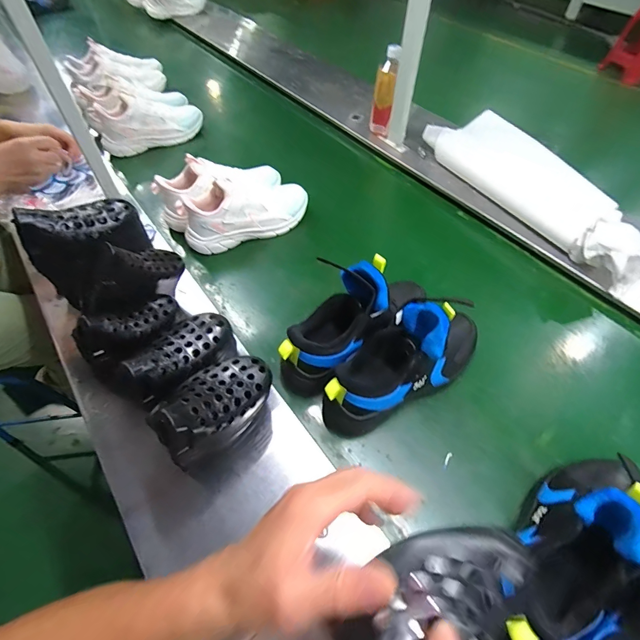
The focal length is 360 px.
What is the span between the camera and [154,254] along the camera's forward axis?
0.552 m

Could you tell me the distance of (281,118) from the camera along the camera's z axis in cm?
104.6

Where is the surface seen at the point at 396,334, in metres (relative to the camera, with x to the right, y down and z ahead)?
(0.113, 0.022, 0.536)

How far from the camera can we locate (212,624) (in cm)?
23.5

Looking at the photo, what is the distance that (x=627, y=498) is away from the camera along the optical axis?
1.138ft

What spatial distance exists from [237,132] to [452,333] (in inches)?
33.66

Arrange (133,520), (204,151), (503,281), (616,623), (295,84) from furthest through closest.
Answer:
(295,84)
(204,151)
(503,281)
(133,520)
(616,623)

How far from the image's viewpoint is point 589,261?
0.646 m

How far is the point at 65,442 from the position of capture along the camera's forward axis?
133.0cm

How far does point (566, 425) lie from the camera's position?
0.539 metres

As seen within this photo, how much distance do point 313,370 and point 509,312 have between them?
388 millimetres

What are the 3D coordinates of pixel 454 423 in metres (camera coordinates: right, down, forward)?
(0.198, 0.152, 0.536)

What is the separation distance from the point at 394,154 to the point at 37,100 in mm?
1130

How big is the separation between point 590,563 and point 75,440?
5.002 ft

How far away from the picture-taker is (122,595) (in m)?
0.270

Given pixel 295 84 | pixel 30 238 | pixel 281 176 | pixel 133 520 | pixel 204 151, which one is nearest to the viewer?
pixel 133 520

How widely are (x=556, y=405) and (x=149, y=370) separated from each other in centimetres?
58.2

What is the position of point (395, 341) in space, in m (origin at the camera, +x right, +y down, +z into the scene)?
(0.112, 0.032, 0.540)

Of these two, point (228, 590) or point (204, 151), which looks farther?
point (204, 151)

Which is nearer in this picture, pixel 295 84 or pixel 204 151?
pixel 204 151

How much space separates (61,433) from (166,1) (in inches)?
73.68

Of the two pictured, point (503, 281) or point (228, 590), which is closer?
point (228, 590)

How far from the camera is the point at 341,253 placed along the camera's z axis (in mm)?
756
